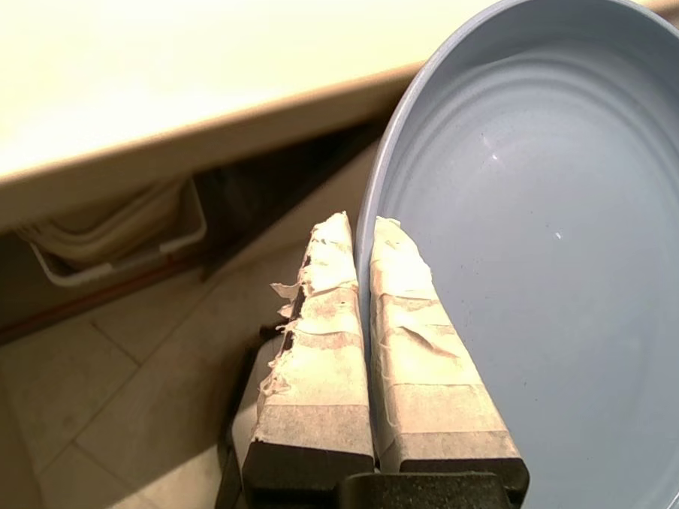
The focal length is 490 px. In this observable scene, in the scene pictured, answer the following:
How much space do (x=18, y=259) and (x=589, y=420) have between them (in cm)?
81.7

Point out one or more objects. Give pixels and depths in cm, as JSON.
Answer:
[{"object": "white bin", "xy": [122, 235], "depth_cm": 67.8}, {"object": "dish", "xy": [586, 273], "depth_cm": 17.5}]

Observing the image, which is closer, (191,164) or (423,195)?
(423,195)

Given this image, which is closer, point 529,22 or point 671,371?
point 529,22

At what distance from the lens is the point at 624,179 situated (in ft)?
0.599

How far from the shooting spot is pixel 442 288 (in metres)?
0.151

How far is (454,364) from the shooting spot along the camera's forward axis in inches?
3.51

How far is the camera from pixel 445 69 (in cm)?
13.8

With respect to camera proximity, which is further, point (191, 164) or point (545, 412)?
point (191, 164)

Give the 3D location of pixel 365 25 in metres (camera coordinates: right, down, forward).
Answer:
(0.012, -0.106, 0.226)

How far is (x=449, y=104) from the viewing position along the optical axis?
151 mm

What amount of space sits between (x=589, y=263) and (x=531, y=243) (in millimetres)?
26

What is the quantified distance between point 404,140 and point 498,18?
0.143 ft

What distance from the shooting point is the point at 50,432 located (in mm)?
815

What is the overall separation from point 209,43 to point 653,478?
228 mm

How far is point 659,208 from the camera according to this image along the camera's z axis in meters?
0.189

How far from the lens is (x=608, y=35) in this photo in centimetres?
16.1

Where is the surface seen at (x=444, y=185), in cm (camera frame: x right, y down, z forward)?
(3.2, -2.1, 15.3)
